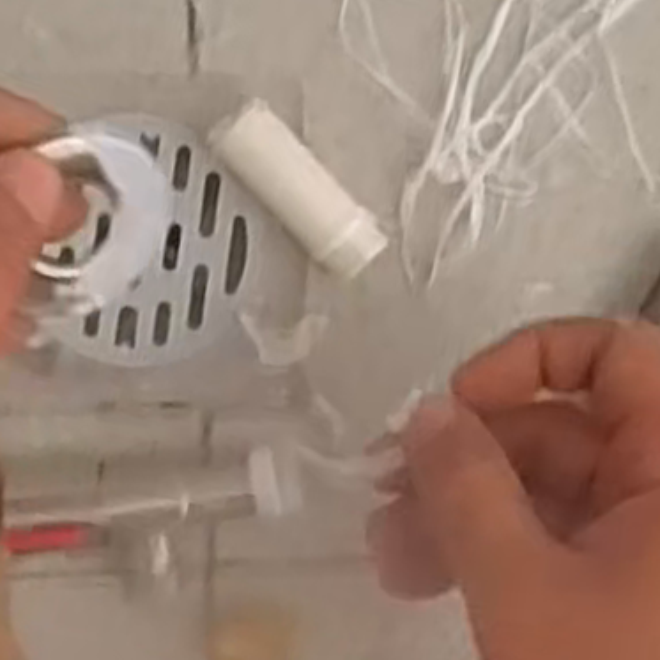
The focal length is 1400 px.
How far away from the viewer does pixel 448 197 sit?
0.43 meters

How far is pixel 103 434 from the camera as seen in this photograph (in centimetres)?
43.6

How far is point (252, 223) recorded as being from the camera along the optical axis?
0.43 meters

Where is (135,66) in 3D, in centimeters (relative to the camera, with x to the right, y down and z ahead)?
(-5.9, -7.9, 42.4)

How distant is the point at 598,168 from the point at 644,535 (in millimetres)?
161

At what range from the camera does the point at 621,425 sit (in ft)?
1.08

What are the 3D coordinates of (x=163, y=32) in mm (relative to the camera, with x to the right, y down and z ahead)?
(-50, -89, 423)

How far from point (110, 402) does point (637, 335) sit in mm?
175

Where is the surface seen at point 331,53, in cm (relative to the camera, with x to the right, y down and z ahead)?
(0.1, -8.4, 42.5)

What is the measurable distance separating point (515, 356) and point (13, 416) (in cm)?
16.9

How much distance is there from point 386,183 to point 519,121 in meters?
0.04

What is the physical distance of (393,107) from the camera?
42.6cm

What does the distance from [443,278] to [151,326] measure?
0.301 ft

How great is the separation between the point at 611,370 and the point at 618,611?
65mm

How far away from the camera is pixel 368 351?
0.43 meters

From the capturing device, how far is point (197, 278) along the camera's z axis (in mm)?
434

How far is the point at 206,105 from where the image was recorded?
42.7cm

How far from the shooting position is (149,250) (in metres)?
0.43
